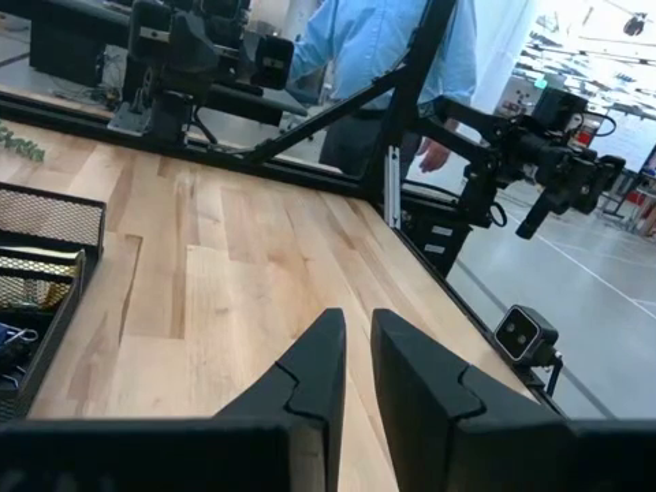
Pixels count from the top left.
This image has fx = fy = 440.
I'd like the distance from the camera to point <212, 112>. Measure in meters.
1.125 meters

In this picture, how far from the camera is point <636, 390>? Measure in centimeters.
199.6 centimeters

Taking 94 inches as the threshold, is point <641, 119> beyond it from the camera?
yep

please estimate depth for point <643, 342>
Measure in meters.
2.473 meters

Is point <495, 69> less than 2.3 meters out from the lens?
nope

